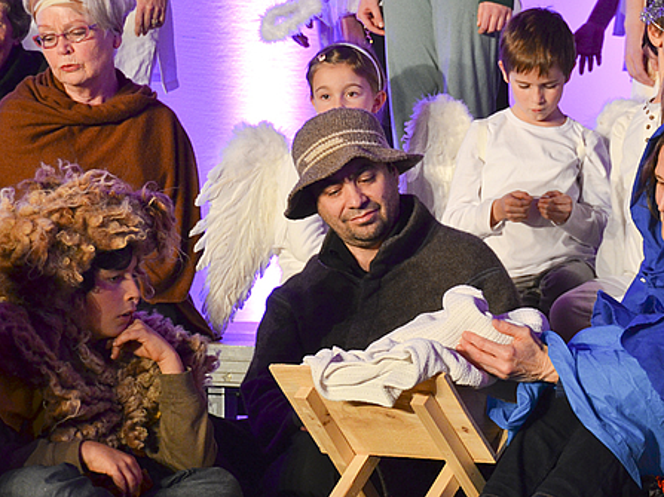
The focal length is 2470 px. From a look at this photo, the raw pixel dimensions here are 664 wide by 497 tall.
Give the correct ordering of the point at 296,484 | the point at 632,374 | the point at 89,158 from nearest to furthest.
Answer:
the point at 632,374, the point at 296,484, the point at 89,158

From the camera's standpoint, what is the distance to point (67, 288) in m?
5.60

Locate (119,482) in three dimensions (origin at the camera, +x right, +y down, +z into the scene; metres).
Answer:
(-0.46, 0.51, 5.41)

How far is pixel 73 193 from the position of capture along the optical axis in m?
5.69

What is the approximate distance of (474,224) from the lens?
284 inches

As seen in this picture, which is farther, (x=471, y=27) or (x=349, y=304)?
(x=471, y=27)

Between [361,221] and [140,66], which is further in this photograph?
[140,66]

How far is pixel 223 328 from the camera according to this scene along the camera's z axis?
8.34 m

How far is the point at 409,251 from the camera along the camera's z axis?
6.27 m

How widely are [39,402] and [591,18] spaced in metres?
4.61

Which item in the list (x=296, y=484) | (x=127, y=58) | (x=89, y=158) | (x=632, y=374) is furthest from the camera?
(x=127, y=58)

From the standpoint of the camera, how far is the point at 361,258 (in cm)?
634

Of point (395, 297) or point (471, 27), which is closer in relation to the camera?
point (395, 297)

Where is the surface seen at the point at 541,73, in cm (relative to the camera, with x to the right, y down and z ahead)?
(63, -53, 744)

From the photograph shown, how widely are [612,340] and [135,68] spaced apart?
4355mm

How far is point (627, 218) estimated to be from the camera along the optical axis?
679 cm

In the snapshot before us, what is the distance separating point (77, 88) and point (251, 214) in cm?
79

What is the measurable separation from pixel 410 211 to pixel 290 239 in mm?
1534

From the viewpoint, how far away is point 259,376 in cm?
634

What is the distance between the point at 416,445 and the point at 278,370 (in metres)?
0.36

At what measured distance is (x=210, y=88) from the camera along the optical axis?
12.2 meters

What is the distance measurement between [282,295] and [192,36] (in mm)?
6016

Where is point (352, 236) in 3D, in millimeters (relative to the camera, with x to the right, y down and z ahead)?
(53, -30, 6271)
